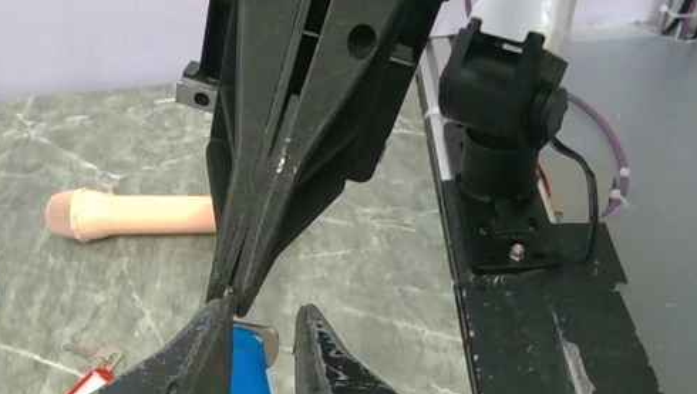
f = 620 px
In this image, the depth of the spot at 696,51 is roughly 71.9 cm.
The camera's distance to the spot at 555,238 comes out to 51.3 cm.
Judging by eye, the spot at 528,127 is 46.9 cm from the camera.
The camera's distance to the spot at 433,310 comes out to 47.2 cm.
As the crow flies, the spot at 690,165 to the spot at 208,96 is 49.8 cm.
The actual distance between the spot at 555,238 and the spot at 528,127 is close to 10.2 cm.
The spot at 161,208 lies at roughly 53.6 cm from the camera.
The spot at 433,310 and the spot at 696,51 are 46.8 cm apart.
